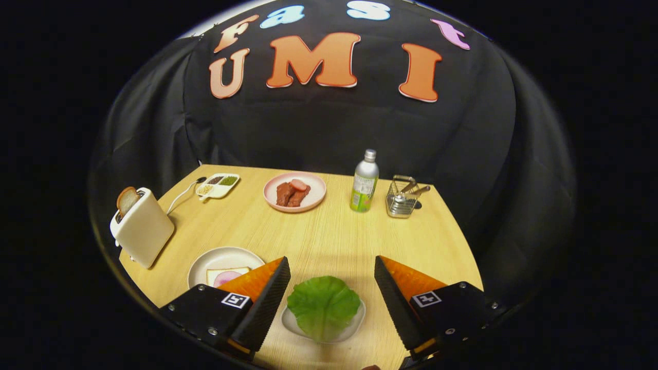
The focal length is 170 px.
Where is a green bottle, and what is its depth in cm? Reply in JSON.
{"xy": [366, 172], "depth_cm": 39.0}
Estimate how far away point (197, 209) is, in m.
0.41
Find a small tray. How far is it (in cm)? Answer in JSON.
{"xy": [218, 191], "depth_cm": 47.9}
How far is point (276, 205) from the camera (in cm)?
43.6
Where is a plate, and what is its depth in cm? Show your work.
Location: (311, 180)
Endpoints: (263, 192), (325, 192)
Span in pixels = 325 - 263 = 62 px
Physical span ≈ 19.9 cm
Distance from the camera = focal length * physical span / span in pixels = 170 * 19.9 / 62 = 54.6 cm
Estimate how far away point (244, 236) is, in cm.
35.7
